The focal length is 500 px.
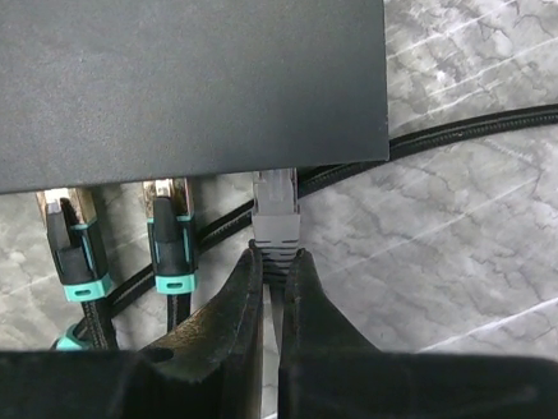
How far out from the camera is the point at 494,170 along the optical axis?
0.491 feet

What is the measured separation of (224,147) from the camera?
0.123 m

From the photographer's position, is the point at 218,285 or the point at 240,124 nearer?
the point at 240,124

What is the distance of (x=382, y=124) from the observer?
0.122 metres

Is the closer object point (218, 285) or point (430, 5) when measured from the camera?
point (430, 5)

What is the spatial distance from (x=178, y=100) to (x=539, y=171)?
0.356 feet

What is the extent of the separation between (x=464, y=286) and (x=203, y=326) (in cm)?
10.2

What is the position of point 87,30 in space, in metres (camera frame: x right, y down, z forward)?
(-0.044, -0.042, 0.117)

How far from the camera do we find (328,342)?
0.080m

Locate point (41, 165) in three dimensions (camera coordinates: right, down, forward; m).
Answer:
(-0.058, -0.011, 0.124)

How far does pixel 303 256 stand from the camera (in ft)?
0.443

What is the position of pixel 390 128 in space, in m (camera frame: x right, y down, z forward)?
(0.032, -0.024, 0.146)

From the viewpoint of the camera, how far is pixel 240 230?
15.3cm

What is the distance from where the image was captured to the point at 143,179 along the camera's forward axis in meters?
0.126

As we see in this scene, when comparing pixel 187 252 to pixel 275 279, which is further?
pixel 187 252

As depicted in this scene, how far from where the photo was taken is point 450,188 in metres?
0.151

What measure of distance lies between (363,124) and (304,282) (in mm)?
41

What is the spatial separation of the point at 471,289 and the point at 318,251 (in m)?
0.052

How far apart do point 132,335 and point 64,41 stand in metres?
0.091

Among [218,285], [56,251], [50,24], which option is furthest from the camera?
[218,285]

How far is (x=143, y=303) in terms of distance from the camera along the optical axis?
15.9 cm

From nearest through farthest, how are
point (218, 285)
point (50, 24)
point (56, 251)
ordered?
point (50, 24), point (56, 251), point (218, 285)

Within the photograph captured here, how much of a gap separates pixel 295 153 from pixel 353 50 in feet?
0.092
